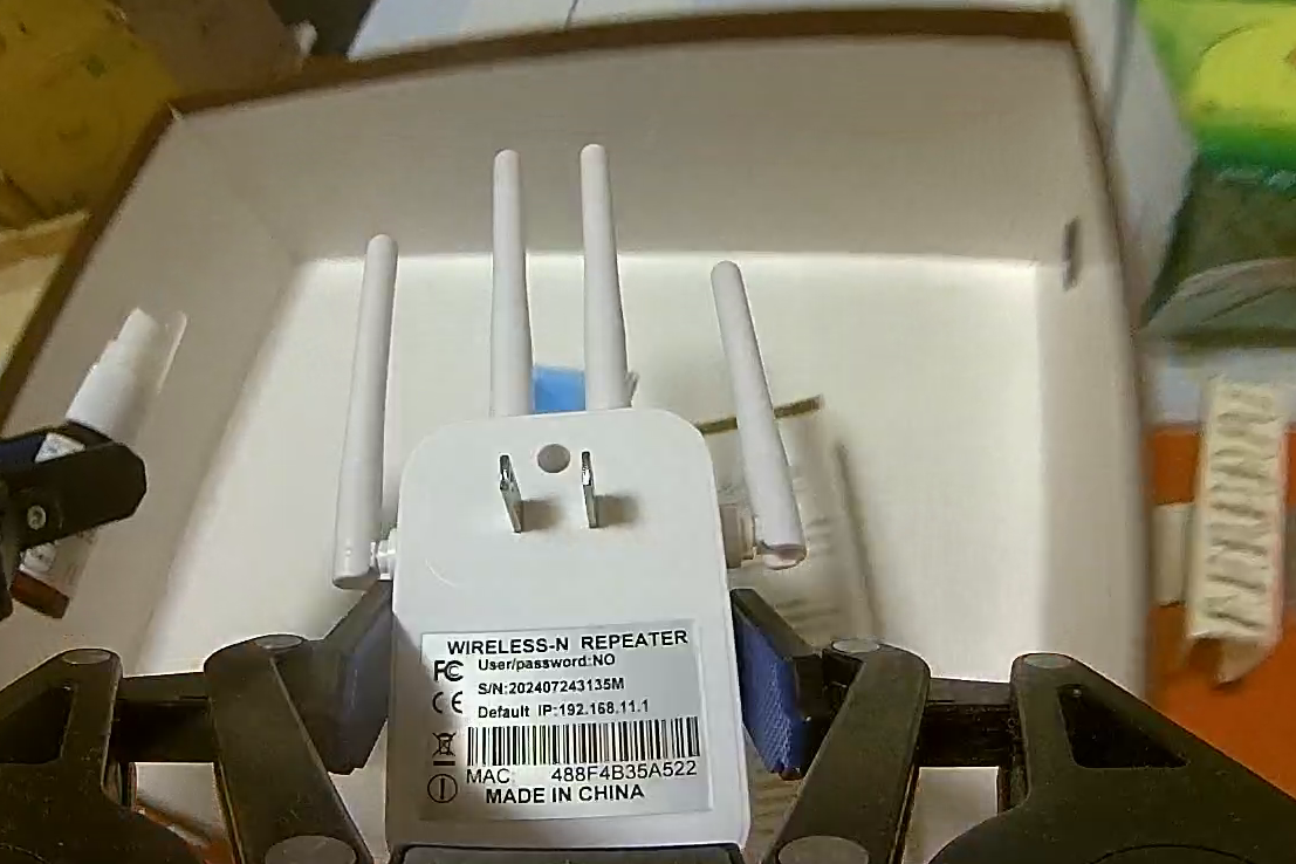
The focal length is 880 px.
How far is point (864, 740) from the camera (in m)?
0.07
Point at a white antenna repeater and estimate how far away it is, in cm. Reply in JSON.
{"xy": [564, 650], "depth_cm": 12.0}
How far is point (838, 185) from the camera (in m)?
0.29
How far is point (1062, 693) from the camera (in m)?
0.08
